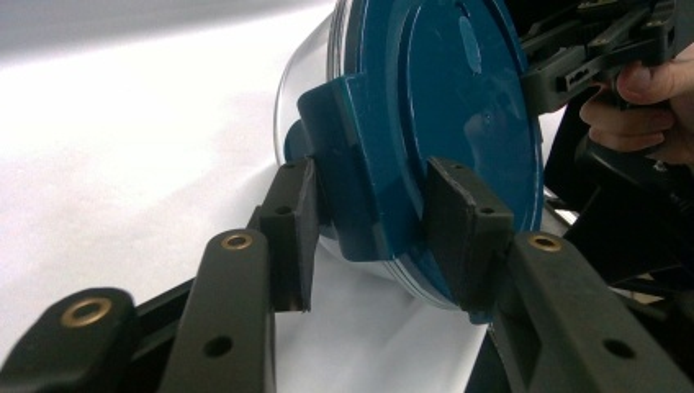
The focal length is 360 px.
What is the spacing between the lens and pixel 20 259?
4.80 inches

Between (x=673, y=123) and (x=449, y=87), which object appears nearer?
(x=449, y=87)

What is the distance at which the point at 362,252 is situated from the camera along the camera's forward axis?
0.108m

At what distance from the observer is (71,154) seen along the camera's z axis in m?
0.149

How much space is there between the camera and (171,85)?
194 millimetres

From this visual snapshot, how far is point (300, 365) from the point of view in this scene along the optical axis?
143mm

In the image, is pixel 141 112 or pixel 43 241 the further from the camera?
pixel 141 112

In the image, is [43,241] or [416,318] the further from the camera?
[416,318]

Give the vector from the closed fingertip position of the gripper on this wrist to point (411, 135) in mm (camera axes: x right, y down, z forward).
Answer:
(11, -22, 2)

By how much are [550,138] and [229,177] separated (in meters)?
0.360

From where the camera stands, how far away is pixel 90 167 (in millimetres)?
150

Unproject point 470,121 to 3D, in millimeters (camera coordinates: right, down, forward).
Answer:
(56, -34, 162)

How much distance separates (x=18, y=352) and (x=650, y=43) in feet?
0.835

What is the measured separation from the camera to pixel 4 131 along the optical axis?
0.142m

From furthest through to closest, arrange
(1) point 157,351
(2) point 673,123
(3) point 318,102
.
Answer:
(2) point 673,123, (3) point 318,102, (1) point 157,351

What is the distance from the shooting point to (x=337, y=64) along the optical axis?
0.357 feet

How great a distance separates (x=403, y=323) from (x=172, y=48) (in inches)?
8.00

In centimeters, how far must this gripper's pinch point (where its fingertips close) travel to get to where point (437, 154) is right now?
3.8

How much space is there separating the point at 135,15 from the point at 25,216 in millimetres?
141

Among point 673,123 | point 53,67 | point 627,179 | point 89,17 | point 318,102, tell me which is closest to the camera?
point 318,102

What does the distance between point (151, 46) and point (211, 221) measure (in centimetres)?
11.8

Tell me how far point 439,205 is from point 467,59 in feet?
0.309

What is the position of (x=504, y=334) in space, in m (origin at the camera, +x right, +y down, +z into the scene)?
(0.034, 0.029, 0.075)

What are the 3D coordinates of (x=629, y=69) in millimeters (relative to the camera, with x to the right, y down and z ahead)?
(158, -71, 198)

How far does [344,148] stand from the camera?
0.104m

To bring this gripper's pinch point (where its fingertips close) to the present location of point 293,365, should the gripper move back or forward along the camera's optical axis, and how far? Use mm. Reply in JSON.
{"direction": "forward", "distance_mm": 31}

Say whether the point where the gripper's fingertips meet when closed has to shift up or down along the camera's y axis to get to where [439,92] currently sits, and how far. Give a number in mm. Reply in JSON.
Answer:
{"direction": "up", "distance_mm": 44}
